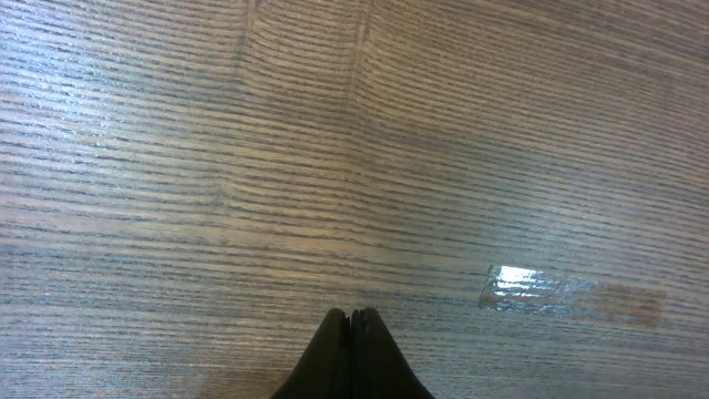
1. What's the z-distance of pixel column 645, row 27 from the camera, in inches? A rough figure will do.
6 inches
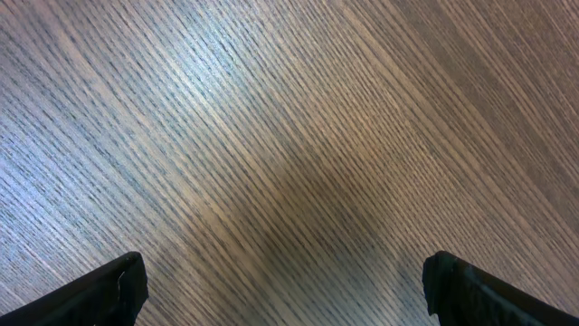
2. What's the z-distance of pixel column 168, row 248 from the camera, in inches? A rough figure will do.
5 inches
